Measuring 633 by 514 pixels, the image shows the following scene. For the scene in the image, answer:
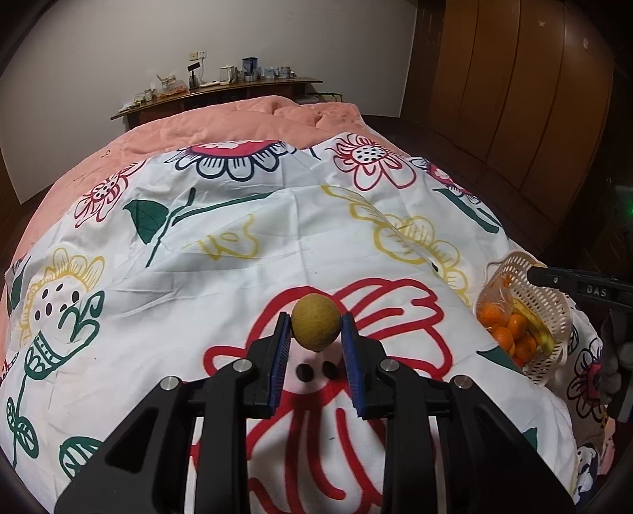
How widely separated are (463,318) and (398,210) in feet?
0.860

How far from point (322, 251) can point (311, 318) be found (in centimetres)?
10.7

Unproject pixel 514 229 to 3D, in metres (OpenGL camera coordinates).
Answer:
(1.505, 0.224, -1.362)

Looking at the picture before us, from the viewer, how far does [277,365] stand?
8.3 centimetres

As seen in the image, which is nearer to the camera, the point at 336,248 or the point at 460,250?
the point at 336,248

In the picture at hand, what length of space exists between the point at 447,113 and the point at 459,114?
134 millimetres

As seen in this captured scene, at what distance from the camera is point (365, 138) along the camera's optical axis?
0.516 m

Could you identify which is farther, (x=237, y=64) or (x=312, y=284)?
(x=237, y=64)

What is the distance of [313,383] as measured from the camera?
134 millimetres

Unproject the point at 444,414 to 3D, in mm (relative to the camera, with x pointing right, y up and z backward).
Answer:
(43, -52, -61)

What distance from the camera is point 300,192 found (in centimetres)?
26.8

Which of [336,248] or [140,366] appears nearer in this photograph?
[140,366]

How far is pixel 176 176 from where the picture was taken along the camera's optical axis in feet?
1.025

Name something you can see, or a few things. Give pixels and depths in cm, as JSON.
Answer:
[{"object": "fruit", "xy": [315, 322], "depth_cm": 11.2}, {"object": "bed", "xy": [245, 253], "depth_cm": 20.5}]

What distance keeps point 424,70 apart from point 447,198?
302.2 centimetres

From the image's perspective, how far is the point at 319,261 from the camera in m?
0.207

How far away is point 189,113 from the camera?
73.2cm

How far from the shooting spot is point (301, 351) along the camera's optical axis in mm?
152
